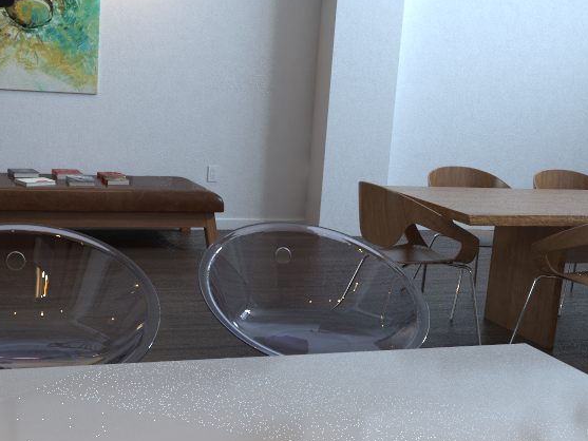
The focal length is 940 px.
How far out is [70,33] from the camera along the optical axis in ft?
23.2

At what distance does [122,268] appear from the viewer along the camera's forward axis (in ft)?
6.53

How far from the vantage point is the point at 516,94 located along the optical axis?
341 inches

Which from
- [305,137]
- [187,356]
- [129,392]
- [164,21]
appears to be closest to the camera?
[129,392]

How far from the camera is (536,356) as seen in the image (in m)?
1.87

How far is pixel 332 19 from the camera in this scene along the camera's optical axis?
761 cm

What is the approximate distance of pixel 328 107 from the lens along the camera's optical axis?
25.1 feet

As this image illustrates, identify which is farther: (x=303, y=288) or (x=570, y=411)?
(x=303, y=288)

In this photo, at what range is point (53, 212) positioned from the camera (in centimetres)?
642

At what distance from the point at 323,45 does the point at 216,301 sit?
5.95m

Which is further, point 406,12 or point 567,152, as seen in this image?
point 567,152

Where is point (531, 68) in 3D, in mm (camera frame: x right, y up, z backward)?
(2164, 1387, -8666)

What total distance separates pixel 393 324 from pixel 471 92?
6.60 metres

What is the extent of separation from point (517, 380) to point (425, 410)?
273mm

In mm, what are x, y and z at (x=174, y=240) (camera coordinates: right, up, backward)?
(-922, -152, -7213)

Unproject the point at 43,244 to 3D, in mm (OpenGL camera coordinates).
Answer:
(-544, -52, -2023)

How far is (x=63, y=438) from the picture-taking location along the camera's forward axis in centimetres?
130

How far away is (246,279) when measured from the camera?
7.24ft

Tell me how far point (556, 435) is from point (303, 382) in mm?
424

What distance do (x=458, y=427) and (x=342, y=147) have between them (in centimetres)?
638

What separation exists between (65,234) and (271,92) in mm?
5845

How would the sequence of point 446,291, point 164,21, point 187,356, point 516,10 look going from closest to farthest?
point 187,356
point 446,291
point 164,21
point 516,10
